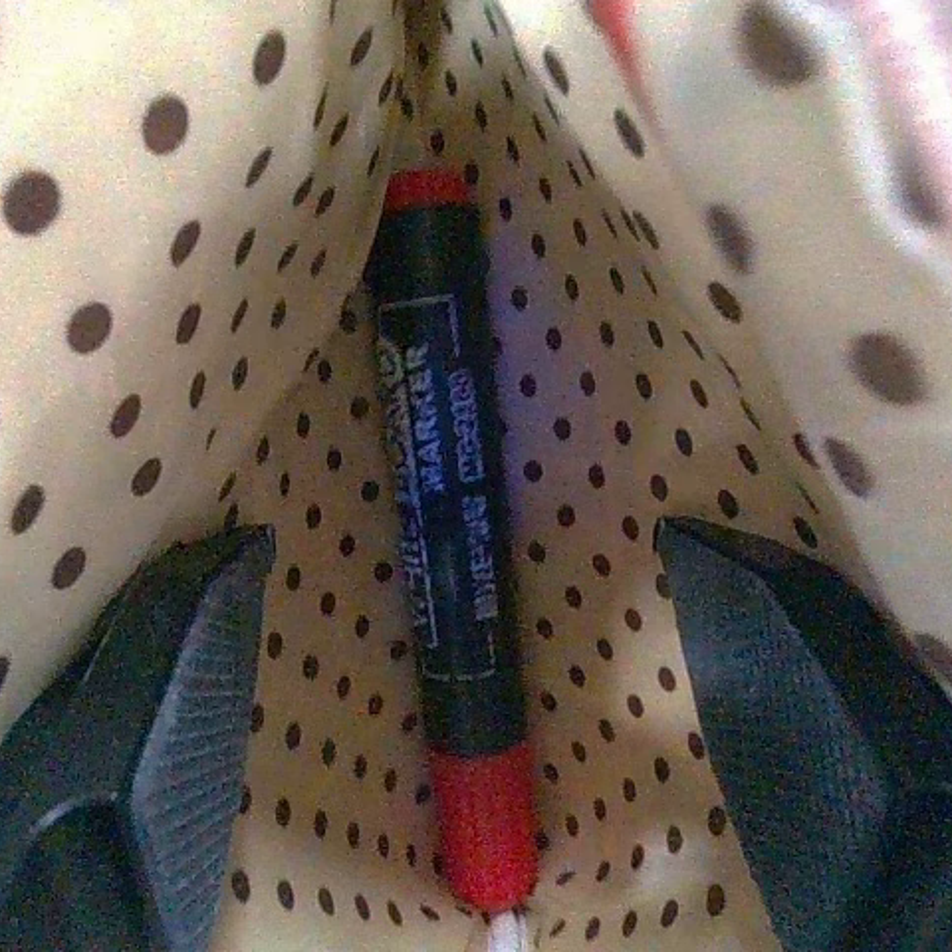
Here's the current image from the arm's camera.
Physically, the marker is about 12 centimetres in length.
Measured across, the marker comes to 2 centimetres.
